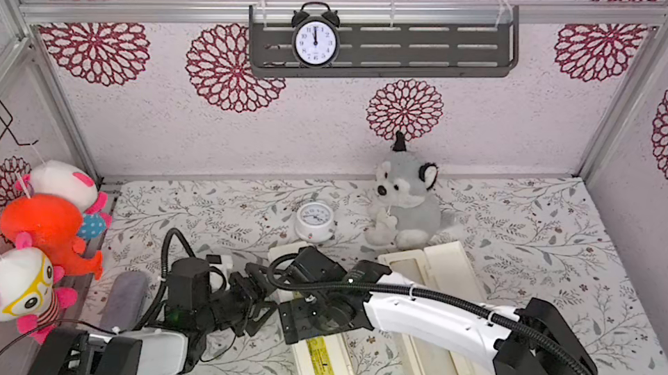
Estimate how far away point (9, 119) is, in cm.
87.4
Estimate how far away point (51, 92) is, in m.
1.052
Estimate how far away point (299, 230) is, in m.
1.121
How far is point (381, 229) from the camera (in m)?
1.071
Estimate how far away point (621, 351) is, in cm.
95.6
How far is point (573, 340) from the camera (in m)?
0.537
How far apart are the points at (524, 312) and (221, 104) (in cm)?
81.2
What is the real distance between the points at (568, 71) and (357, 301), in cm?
77.0
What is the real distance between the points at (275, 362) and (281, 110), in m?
0.545
